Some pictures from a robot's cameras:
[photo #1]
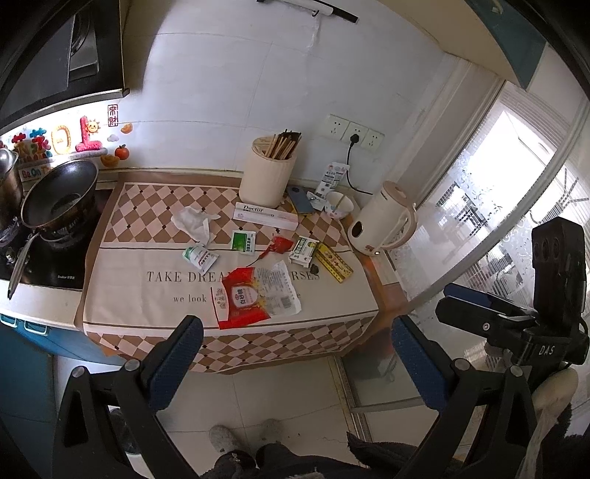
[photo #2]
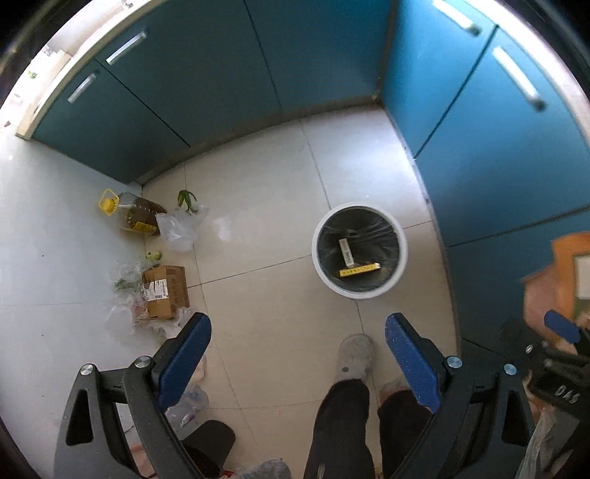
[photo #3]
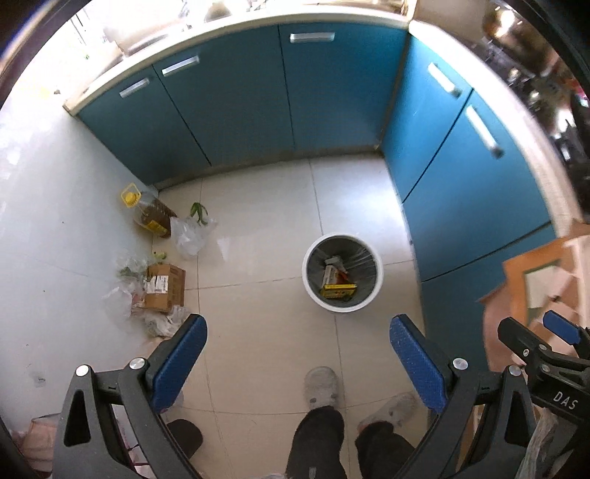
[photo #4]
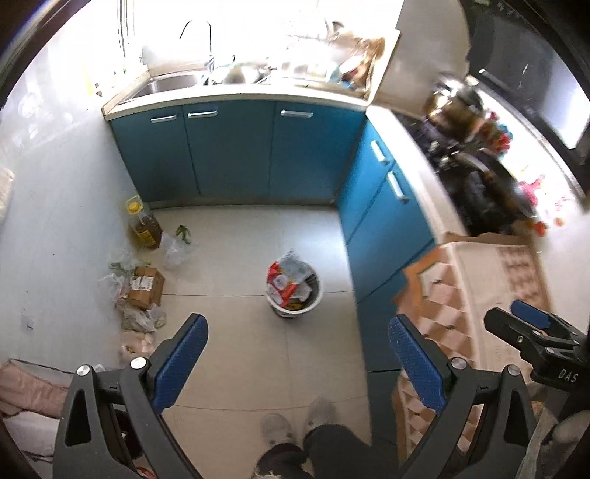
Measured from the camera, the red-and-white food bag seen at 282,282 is 89.4 cm away.
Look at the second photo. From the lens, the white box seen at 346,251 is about 68.5 cm away.
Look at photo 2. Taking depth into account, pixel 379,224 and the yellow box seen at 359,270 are 14.8 cm apart.
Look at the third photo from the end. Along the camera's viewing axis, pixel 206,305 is 84.1 cm out.
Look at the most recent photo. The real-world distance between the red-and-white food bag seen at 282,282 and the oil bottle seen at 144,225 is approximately 80.2 cm.
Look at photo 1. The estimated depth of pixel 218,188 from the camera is 73.5 cm.
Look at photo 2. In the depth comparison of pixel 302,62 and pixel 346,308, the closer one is pixel 302,62.
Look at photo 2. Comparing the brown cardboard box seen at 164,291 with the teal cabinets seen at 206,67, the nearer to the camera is the teal cabinets.
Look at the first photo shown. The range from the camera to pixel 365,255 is 75.8 cm.
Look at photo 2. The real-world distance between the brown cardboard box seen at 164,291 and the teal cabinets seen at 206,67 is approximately 77.2 cm.
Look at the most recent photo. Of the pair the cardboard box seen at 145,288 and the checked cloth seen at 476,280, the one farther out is the cardboard box.
